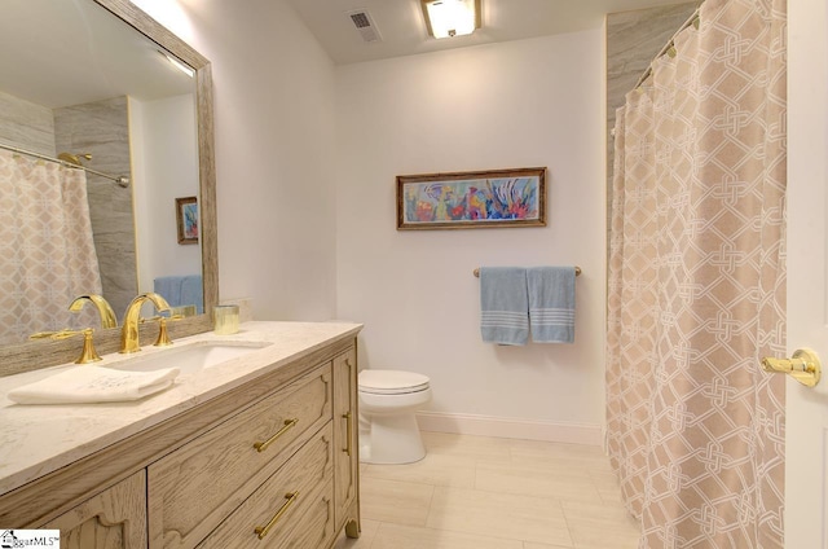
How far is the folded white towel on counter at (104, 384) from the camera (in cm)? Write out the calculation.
Edges: (15, 388), (174, 383)
Actual span: about 28.1 cm
Apparent span = sqrt((174 - 15)^2 + (388 - 383)^2) = 159 px
Focal length: about 340 px
Distance from the camera = focal length * actual span / apparent span = 340 * 28.1 / 159 = 60.1 cm
